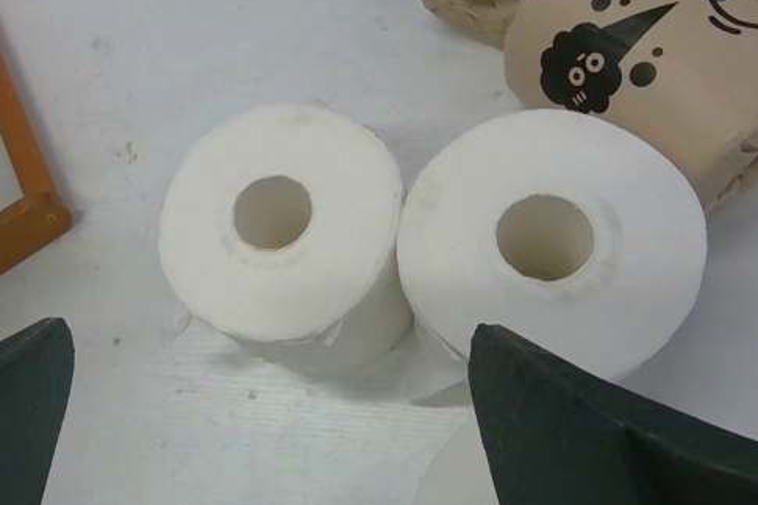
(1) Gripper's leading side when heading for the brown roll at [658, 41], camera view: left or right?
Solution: right
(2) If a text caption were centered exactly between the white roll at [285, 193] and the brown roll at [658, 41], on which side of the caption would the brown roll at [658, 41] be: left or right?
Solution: right
